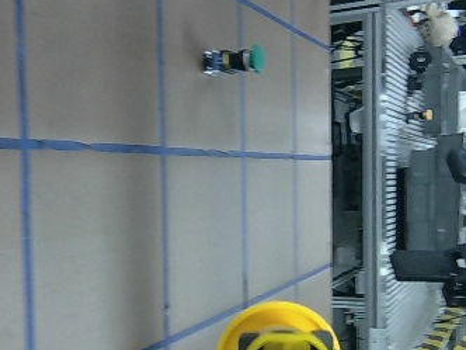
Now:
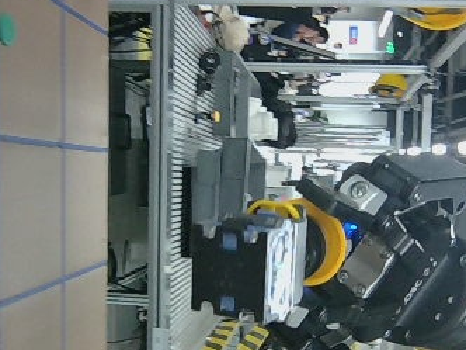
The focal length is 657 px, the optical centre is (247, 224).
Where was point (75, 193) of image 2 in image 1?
[304, 201]
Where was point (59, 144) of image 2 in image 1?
[292, 155]
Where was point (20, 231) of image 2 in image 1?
[262, 237]
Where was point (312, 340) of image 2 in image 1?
moved
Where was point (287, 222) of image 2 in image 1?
moved
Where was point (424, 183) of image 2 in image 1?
moved
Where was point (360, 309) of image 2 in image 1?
moved
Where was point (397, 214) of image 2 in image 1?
moved
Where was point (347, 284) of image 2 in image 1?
moved
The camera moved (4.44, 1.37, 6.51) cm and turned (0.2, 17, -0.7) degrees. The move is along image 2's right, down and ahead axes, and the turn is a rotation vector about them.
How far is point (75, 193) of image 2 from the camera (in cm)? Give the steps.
Match in image 1: (304, 201)
Lens distortion: small
Without the rotation = (304, 201) rotated by (-0.2, -17, 0.7) degrees = (107, 202)
Parallax in x = 107 − 75 = 32 px
Pixels from centre = 107 − 247 = -140 px
Depth = (focal length × move right − pixels from centre × move ahead) / parallax = (657 × 4.44 − (-140) × 6.51) / 32 = (2917.08 − (-911.4)) / 32 = 3828.48 / 32 = 119.6 cm
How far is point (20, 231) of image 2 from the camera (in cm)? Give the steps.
Match in image 1: (262, 237)
Lens distortion: small
Without the rotation = (262, 237) rotated by (-0.2, -17, 0.7) degrees = (62, 239)
Parallax in x = 62 − 20 = 42 px
Pixels from centre = 62 − 247 = -185 px
Depth = (focal length × move right − pixels from centre × move ahead) / parallax = (657 × 4.44 − (-185) × 6.51) / 42 = (2917.08 − (-1204.35)) / 42 = 4121.43 / 42 = 98.1 cm
